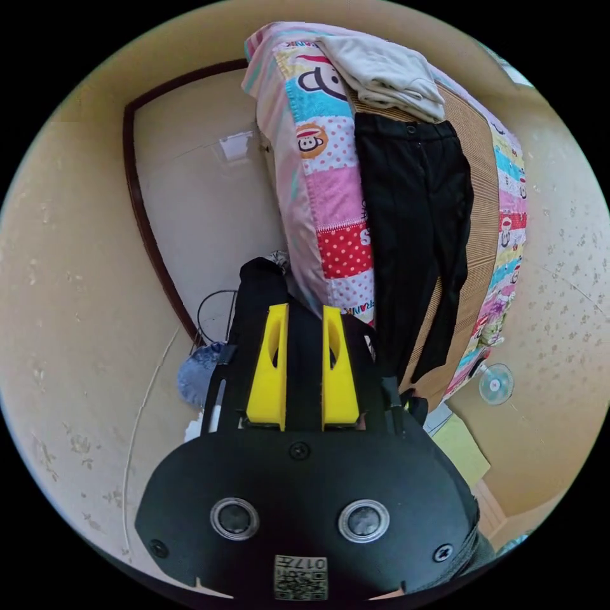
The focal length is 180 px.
What is the distance between the camera and the spot seen at (x=331, y=190)? A rough figure will do. Answer: Around 12 inches.
What's the camera's distance to pixel (x=335, y=215)? A rough figure will do. Answer: Estimated at 13 inches.
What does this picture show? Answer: A fisheye view from a gripper with yellow fingers shows black trousers and a folded light garment laid out on a bed with colourful patterned bedding.
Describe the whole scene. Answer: A black gripper with two yellow fingers points towards a bed in a room with pale, patterned walls. Black trousers and a folded whitish garment lie on a woven tan mat, with colourful cartoon-patterned fabric along its sides. A dark-trimmed pale panel is on the left, and a small clear round object is near the bed on the right.
Depth estimate for pixel (x=248, y=178), please. A rough figure will do. Answer: 28 inches.
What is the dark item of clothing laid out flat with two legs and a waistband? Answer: A pair of black trousers
What's the depth of pixel (x=322, y=283) in this frame? A rough figure will do. Answer: 17 inches, roughly.
